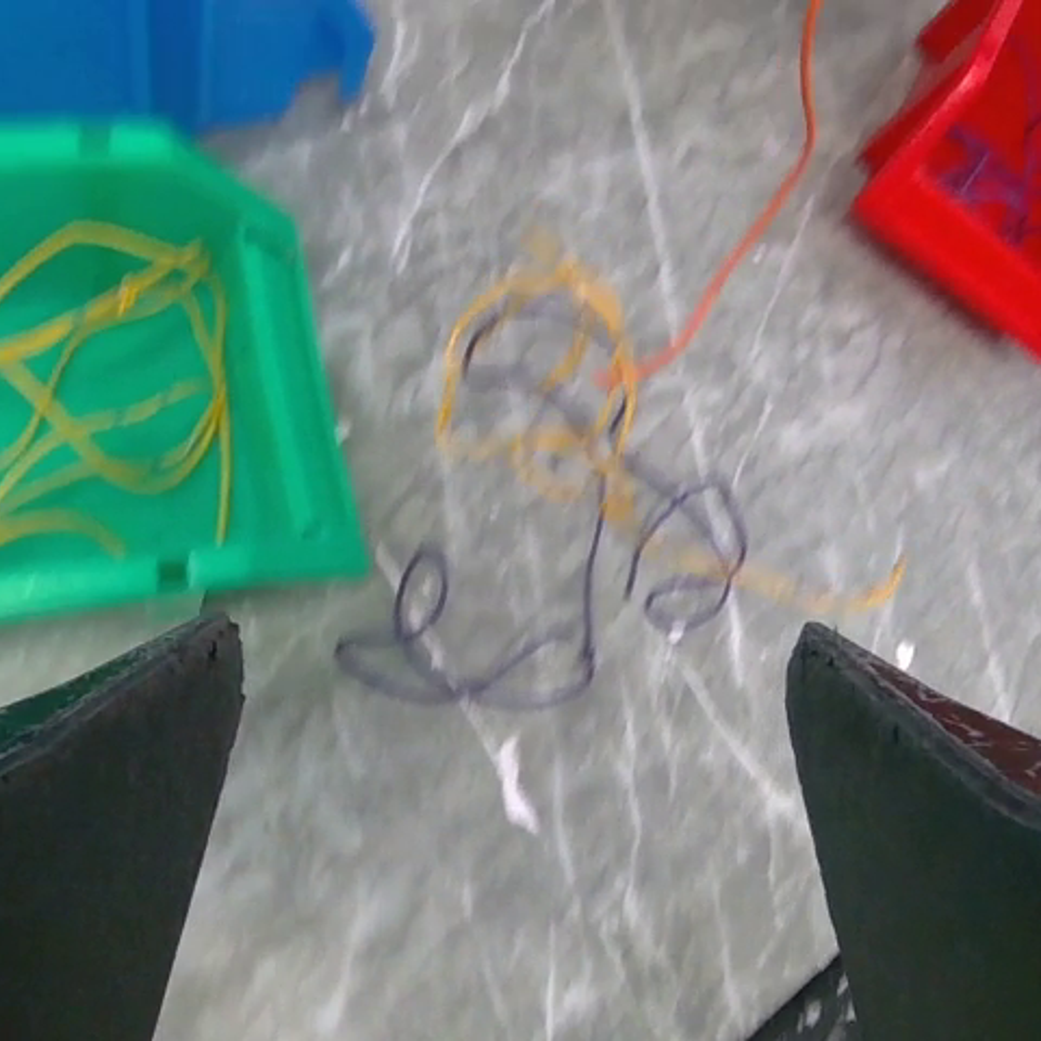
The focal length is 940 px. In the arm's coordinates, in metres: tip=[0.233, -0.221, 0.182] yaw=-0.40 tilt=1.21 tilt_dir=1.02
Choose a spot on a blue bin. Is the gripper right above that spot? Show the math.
Blue bin: at (200, 63)
Spot straight below the gripper: (337, 719)
Error right in the picture ≈ -0.064 m
Error up in the picture ≈ 0.179 m
Picture right, in the arm's axes = (cos(yaw), sin(yaw)) = (cos(-0.40), sin(-0.40)) = (0.921, -0.389)
Picture up, in the arm's axes = (-sin(yaw), cos(yaw)) = (0.389, 0.921)
Move = error right * picture right + error up * picture up = -0.064 * (0.921, -0.389) + 0.179 * (0.389, 0.921) = (0.011, 0.190) m
New position = tip + move = (0.233, -0.221) + (0.011, 0.190) = (0.244, -0.031) m
Distance to move = sqrt(0.011^2 + 0.190^2) = 0.190 m
Lined up (within 0.02 m)? 0.190 >= 0.02, so no
